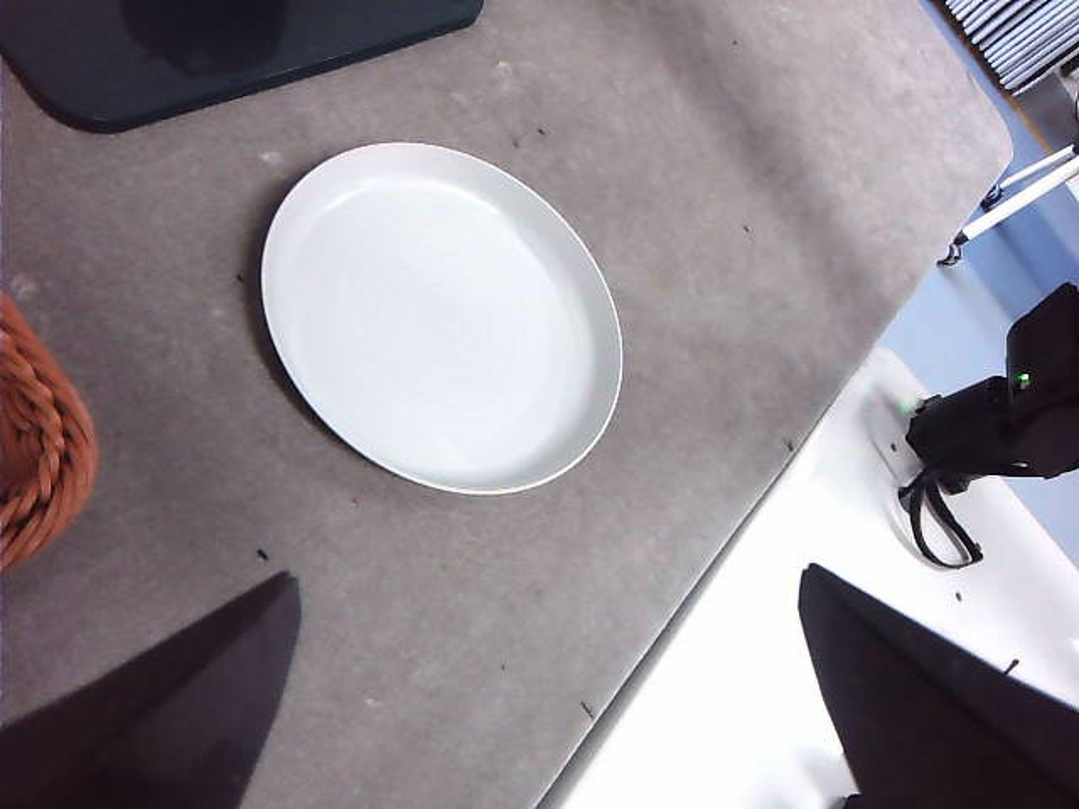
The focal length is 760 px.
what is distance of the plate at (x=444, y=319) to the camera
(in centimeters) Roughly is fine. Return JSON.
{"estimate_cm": 38}
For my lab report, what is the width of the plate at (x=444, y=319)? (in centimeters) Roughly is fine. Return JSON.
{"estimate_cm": 19}
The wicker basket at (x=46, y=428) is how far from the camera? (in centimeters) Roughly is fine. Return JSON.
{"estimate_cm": 23}
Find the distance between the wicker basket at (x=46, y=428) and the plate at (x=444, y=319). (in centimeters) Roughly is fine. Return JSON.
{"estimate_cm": 19}
